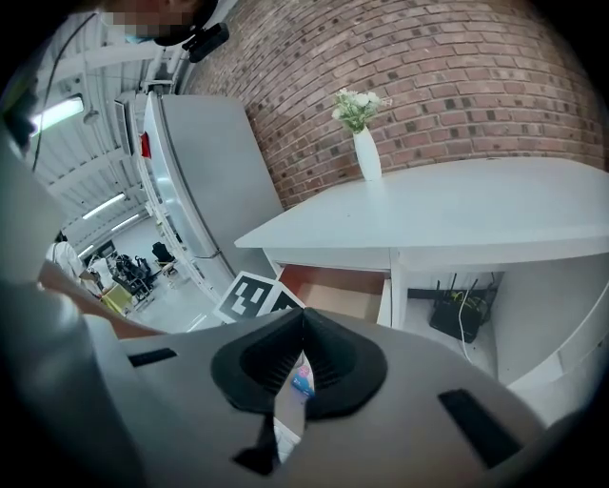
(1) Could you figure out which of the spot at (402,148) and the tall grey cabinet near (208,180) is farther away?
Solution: The tall grey cabinet near (208,180).
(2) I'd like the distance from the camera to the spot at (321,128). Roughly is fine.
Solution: Maybe 61 cm.
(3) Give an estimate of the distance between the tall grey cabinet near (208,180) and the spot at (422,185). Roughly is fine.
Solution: Close to 76 cm.
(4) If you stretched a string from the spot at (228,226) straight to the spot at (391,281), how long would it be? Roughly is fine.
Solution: Roughly 67 cm in a straight line.
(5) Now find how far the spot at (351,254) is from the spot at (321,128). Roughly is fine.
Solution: My estimate is 69 cm.
